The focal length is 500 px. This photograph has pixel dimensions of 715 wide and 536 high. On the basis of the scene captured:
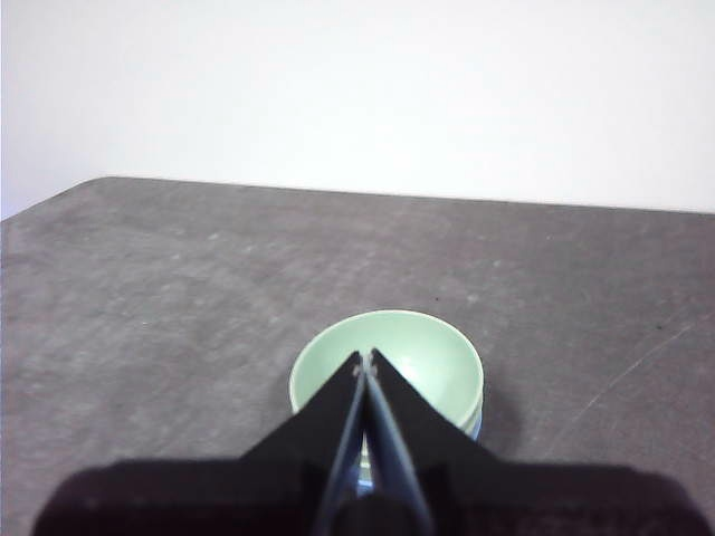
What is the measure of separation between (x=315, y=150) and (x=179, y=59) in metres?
0.271

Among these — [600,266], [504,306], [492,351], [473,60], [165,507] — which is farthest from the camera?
[473,60]

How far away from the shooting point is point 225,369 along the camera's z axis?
0.502m

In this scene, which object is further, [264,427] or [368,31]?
[368,31]

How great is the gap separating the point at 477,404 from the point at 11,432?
1.342ft

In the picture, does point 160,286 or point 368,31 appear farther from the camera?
point 368,31

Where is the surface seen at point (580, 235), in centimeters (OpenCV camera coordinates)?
(28.3, -4.1, 67.0)

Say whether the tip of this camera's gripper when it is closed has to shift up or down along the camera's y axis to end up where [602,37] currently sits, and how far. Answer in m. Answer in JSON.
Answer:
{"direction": "up", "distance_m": 0.309}

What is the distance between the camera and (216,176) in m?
0.945

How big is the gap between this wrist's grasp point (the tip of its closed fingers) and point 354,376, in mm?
22

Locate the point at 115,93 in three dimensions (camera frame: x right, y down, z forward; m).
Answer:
(-0.455, -0.314, 0.918)

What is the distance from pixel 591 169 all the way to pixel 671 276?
20.7 centimetres

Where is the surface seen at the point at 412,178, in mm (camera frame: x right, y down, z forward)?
(75, -143, 814)

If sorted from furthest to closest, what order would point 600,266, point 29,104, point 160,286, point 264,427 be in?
point 29,104 → point 160,286 → point 600,266 → point 264,427

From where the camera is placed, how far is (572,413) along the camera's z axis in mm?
418

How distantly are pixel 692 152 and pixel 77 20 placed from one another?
3.223 ft

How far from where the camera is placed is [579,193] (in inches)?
29.04

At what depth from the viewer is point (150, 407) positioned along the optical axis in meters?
0.463

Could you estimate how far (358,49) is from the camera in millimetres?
738

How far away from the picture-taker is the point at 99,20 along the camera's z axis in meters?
0.852

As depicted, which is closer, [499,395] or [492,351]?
[499,395]

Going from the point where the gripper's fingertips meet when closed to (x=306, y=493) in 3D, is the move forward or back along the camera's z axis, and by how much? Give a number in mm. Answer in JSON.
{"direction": "back", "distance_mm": 73}

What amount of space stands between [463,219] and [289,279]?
0.277 metres

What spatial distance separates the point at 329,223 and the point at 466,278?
0.829 ft

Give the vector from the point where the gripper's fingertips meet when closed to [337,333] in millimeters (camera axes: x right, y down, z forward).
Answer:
(-22, 28, 266)

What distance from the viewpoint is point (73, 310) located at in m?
0.613

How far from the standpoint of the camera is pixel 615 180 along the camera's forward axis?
0.711 metres
